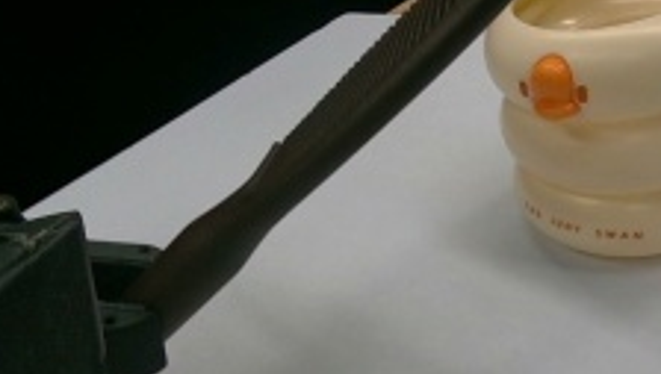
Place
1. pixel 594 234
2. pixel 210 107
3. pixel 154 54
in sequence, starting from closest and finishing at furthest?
pixel 594 234, pixel 210 107, pixel 154 54

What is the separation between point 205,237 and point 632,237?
16.5 centimetres

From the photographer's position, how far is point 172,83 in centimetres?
126.1

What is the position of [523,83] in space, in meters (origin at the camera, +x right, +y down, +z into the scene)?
(0.069, -0.037, 0.229)

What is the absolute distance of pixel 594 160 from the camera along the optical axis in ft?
0.754

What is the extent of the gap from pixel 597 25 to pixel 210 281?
20.7 cm

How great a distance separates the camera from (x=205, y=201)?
42.5cm

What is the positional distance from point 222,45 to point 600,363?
1.163 metres

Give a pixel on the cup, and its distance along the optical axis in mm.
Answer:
(635, 98), 209 mm

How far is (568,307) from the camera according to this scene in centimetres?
24.7

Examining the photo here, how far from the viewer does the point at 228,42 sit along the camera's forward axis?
51.08 inches

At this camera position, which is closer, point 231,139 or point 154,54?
point 231,139

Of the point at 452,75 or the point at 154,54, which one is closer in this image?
the point at 452,75

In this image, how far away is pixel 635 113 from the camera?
0.213m

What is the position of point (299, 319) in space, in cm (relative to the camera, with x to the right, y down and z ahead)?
(-1.4, 6.3, 29.9)

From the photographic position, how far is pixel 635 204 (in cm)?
23.6

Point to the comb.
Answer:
[393, 54]

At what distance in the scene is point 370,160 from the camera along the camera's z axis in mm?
399

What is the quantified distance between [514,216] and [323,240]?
0.102 m
